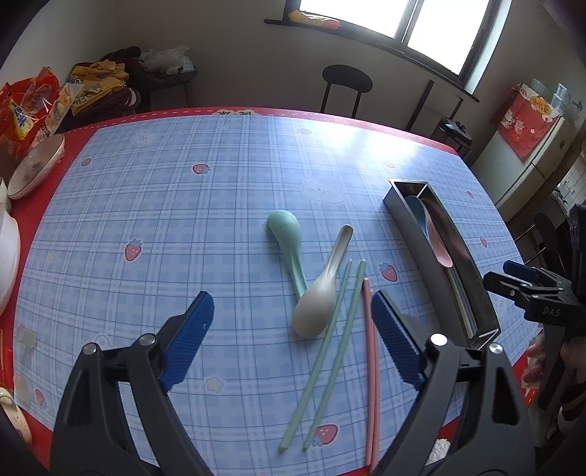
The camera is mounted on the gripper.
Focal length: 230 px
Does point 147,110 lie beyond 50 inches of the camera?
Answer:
No
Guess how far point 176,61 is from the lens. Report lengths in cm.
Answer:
61.9 centimeters
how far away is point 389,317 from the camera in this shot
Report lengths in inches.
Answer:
3.3 inches
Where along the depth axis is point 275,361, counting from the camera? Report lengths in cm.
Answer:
19.4 centimeters
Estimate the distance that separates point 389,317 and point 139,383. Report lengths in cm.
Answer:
9.2 centimeters
